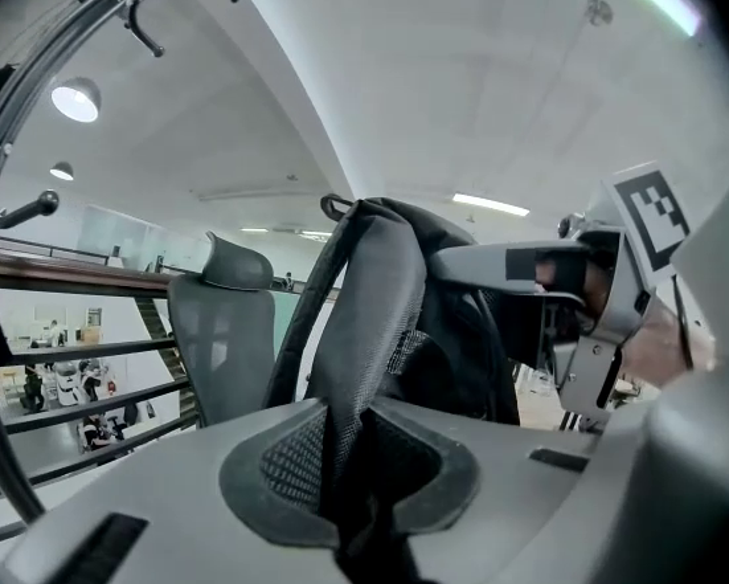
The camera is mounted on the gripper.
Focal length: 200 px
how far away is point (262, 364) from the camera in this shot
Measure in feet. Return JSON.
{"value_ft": 2.2}
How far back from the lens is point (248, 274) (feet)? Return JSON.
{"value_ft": 2.2}
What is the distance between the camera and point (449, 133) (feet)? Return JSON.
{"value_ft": 6.1}
